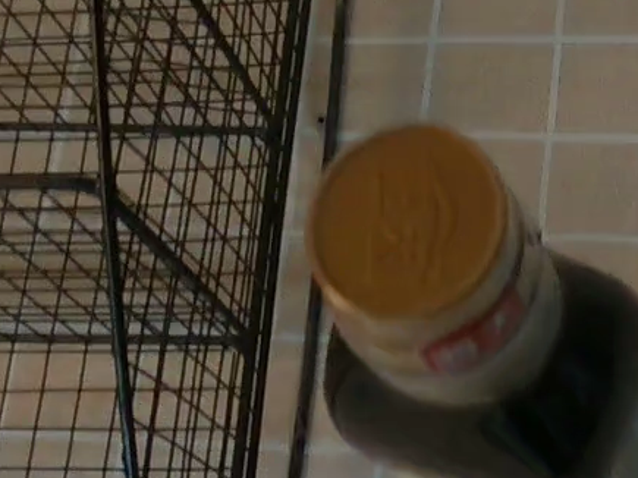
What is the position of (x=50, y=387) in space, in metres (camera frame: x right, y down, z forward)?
(-0.096, 0.054, 0.497)

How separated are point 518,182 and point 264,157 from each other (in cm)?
9.5

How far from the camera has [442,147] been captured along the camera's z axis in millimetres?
209

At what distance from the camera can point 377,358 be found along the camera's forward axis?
21.5 centimetres

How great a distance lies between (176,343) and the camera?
478 millimetres

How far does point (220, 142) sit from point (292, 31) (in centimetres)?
5.0

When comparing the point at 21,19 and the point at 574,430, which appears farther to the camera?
the point at 21,19

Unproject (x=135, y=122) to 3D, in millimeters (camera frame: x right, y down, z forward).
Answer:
(-70, -45, 534)

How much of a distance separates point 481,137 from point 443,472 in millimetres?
241

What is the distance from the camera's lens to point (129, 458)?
33.5 cm

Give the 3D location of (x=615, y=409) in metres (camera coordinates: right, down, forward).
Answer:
(0.058, 0.033, 0.255)

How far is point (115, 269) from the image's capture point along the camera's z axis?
1.093 ft

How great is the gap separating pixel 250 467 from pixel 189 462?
0.180 ft

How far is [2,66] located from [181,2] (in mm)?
78

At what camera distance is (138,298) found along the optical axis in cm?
50.2

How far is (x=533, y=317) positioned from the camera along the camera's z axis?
21.8cm

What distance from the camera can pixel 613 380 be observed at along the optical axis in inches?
9.97

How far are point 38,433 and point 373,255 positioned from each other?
12.33 inches

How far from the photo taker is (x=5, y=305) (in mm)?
517
